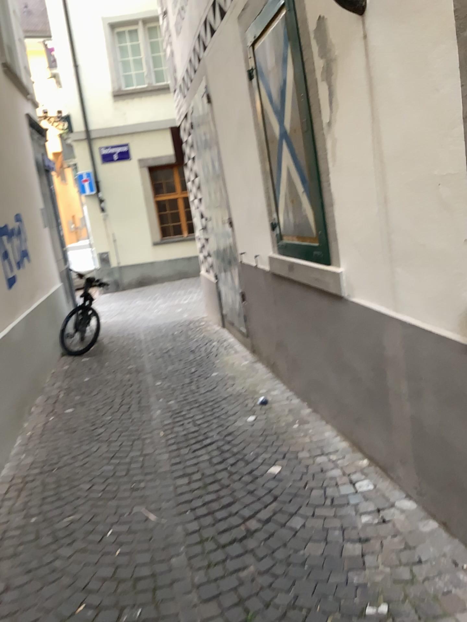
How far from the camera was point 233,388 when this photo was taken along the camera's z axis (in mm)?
4434

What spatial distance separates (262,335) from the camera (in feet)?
15.5

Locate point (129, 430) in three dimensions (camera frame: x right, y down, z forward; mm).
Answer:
(-776, 890, 3844)

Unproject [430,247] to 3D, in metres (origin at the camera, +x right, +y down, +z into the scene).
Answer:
(0.71, -0.22, 1.90)

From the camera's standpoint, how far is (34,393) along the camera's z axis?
457 cm

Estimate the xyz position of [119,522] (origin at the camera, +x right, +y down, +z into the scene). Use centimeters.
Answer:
(-58, 108, 263)

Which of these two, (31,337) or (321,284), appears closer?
(321,284)

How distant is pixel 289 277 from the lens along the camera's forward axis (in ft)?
11.7

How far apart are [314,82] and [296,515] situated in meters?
2.09

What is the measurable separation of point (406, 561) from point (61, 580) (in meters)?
1.43

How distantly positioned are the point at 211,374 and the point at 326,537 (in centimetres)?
276

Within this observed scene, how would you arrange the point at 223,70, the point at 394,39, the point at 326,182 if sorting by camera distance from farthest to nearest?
1. the point at 223,70
2. the point at 326,182
3. the point at 394,39

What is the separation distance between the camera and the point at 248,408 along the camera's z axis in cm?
393

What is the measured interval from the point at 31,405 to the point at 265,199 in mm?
2574

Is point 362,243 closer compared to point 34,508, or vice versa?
point 362,243

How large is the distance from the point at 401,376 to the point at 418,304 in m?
0.38

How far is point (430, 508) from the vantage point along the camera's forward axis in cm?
223

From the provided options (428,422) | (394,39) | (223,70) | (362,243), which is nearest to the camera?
(394,39)

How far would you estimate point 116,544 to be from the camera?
245cm

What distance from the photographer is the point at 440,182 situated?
176 centimetres

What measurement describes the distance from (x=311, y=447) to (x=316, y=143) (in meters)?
1.72

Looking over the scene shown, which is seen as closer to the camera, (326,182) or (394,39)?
(394,39)

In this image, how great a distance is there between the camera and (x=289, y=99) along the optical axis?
293cm
